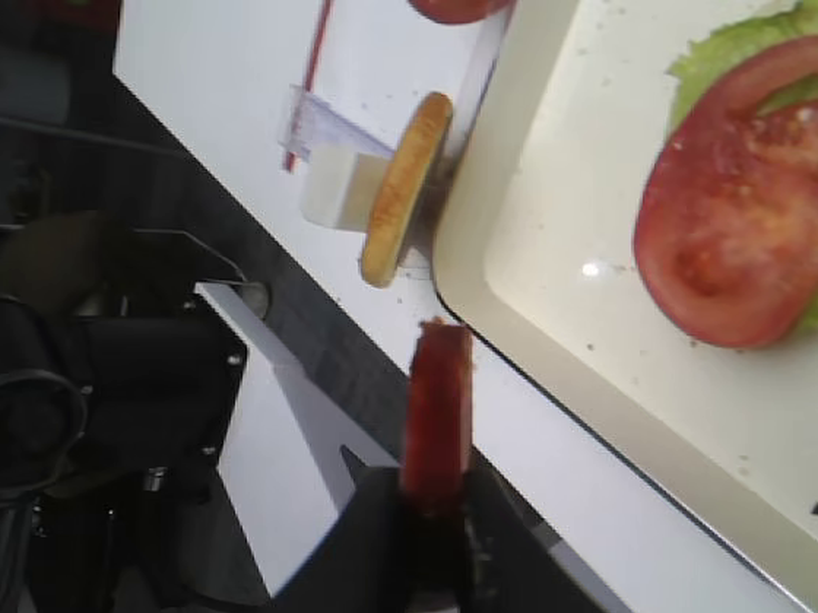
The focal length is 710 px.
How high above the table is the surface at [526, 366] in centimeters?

The surface at [526, 366] is 2.3 cm above the table.

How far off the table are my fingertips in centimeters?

The tool tip's height over the table is 15.8 cm.

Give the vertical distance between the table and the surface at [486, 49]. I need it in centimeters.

Relative to the table, the height of the surface at [486, 49] is 2.6 cm.

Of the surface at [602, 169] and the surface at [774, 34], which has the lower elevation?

The one that's lower is the surface at [602, 169].

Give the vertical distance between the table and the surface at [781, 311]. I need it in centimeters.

The surface at [781, 311] is 2.7 cm above the table.

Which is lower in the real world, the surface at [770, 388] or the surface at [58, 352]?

Of the surface at [770, 388] and the surface at [58, 352], the surface at [770, 388] is lower.

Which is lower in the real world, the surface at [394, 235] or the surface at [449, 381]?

Of the surface at [394, 235] and the surface at [449, 381], the surface at [394, 235] is lower.

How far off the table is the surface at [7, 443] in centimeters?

The surface at [7, 443] is 15.5 cm above the table.

